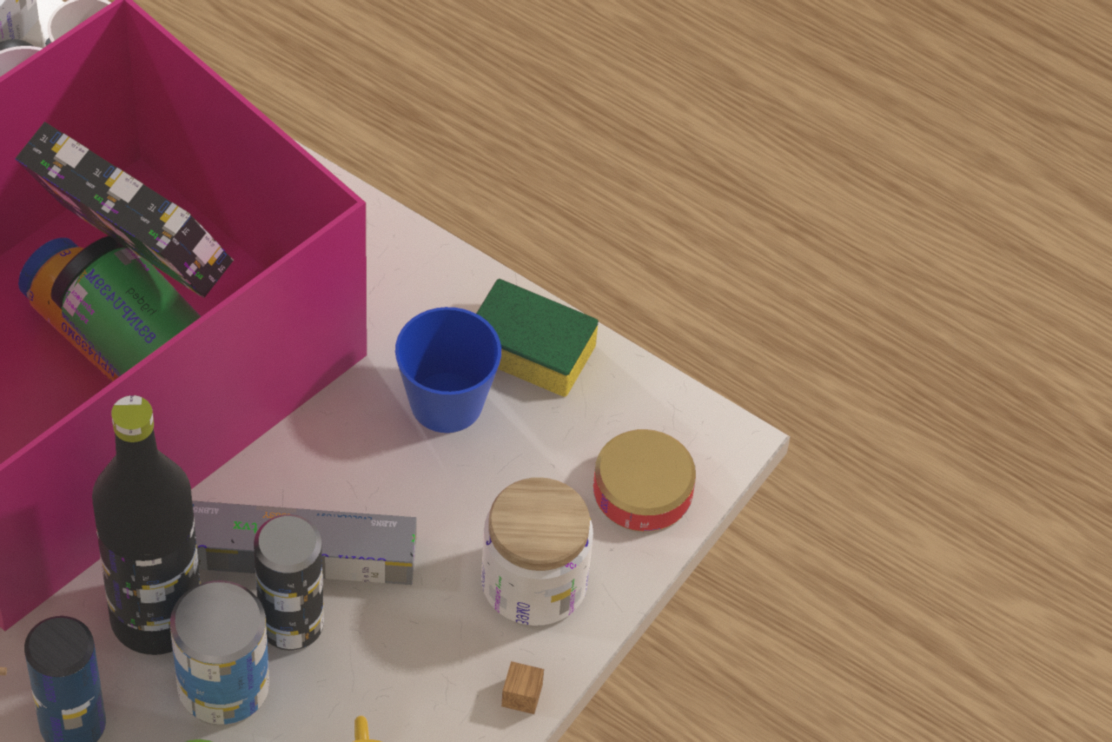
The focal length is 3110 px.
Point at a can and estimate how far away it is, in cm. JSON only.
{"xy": [290, 580], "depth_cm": 243.3}
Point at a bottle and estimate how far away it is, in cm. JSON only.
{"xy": [143, 532], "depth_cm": 236.7}
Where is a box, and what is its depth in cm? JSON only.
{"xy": [124, 209], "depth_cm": 247.4}
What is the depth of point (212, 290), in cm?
272.5
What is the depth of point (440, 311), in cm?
263.2
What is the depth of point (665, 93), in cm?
375.3
